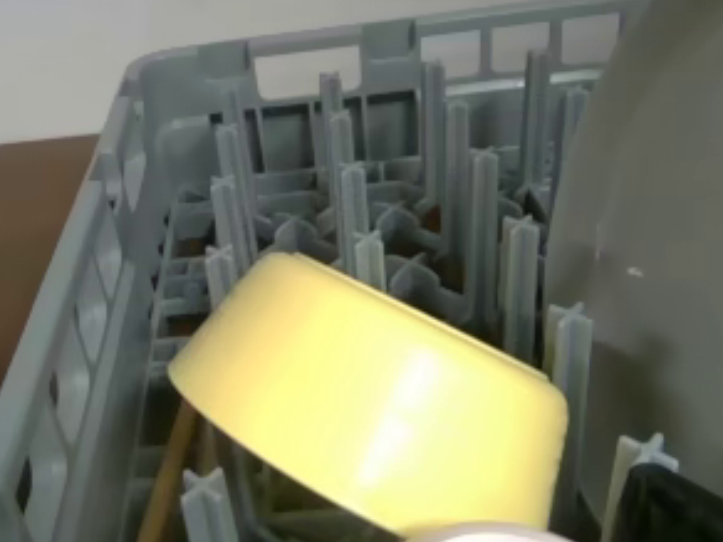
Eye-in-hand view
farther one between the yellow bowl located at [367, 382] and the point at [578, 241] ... The point at [578, 241].
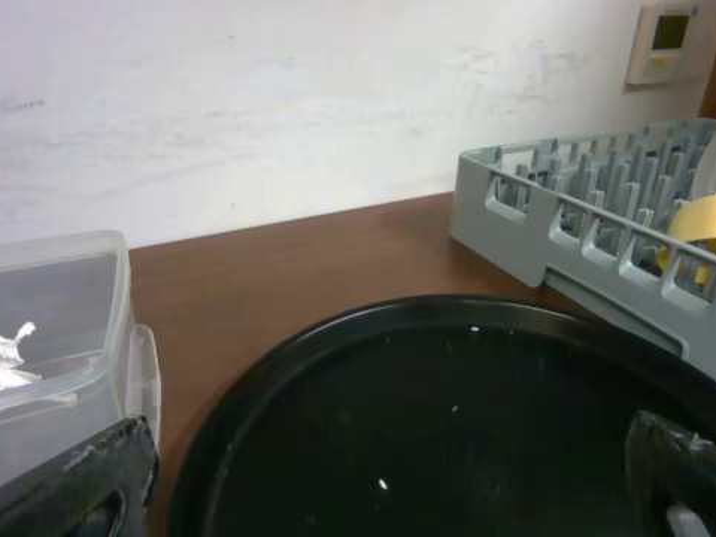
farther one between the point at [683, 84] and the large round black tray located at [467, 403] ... The point at [683, 84].
